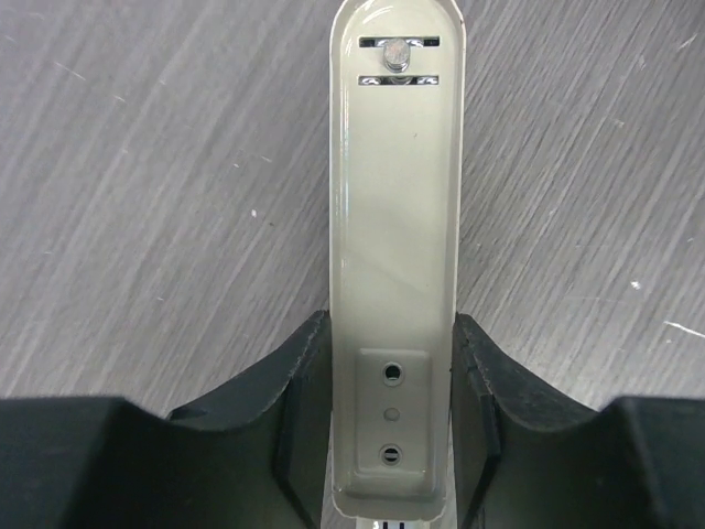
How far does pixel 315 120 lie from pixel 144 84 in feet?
0.256

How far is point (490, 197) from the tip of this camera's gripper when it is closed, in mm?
70

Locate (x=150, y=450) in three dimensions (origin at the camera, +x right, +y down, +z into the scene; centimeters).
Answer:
(-1.8, 1.7, 4.4)

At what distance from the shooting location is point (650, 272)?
0.169m

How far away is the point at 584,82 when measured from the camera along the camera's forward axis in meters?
0.178

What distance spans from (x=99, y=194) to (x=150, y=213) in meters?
0.025

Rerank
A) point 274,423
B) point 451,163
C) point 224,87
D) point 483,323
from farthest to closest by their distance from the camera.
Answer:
point 224,87 > point 483,323 > point 451,163 > point 274,423

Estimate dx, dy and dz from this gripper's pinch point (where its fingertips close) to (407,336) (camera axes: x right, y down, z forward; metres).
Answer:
(0.004, 0.002, -0.014)

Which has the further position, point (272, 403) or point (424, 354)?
point (424, 354)

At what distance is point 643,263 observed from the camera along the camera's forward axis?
17.0 cm

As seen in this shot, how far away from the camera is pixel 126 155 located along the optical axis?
213mm

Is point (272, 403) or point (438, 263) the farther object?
point (438, 263)

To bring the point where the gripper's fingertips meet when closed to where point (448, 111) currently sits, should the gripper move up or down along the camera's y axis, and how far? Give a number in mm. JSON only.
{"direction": "up", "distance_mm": 62}

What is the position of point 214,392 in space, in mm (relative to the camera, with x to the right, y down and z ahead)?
(-24, 23, 87)

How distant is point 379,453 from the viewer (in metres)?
0.135

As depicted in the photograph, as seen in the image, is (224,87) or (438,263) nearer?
(438,263)

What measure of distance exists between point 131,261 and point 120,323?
26mm

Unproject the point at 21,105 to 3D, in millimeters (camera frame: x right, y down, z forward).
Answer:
(-146, -71, 224)

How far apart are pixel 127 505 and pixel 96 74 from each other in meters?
0.225

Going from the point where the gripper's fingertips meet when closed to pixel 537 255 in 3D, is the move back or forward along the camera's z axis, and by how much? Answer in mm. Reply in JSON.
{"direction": "forward", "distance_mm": 29}

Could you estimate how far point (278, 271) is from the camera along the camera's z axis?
7.77 inches

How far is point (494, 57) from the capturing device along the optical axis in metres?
0.185

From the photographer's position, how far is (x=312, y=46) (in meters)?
0.200

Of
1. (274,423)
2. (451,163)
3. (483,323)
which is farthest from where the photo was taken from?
(483,323)

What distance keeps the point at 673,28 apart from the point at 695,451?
0.204m

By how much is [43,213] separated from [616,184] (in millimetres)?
240

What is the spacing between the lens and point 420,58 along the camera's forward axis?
0.132 metres
